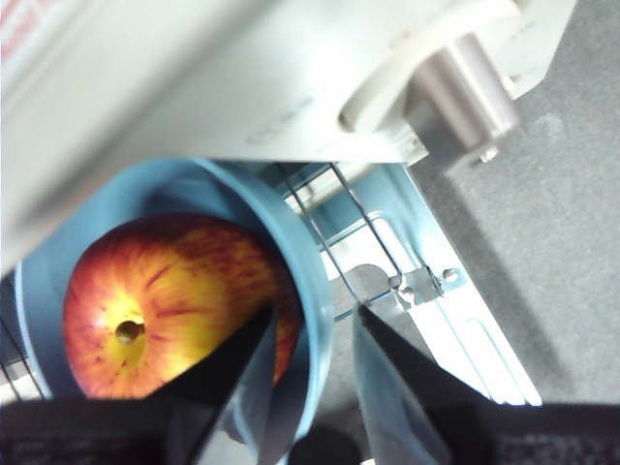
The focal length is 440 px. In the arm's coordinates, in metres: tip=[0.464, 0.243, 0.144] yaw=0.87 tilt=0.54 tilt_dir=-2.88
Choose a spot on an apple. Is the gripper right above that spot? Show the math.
Apple: at (165, 286)
Going straight down, the gripper lands at: (317, 315)
Error right in the picture ≈ -0.033 m
Error up in the picture ≈ 0.011 m
Picture right, in the arm's axes = (cos(yaw), sin(yaw)) = (cos(0.87), sin(0.87)) = (0.645, 0.764)
Picture up, in the arm's axes = (-sin(yaw), cos(yaw)) = (-0.764, 0.645)
Move = error right · picture right + error up · picture up = -0.033 · (0.645, 0.764) + 0.011 · (-0.764, 0.645) = (-0.030, -0.018) m
New position = tip + move = (0.464, 0.243) + (-0.030, -0.018) = (0.434, 0.225) m
Distance to move = √((-0.030)² + (-0.018)²) = 0.035 m
Lined up (within 0.02 m)? 0.035 ≥ 0.02, so no
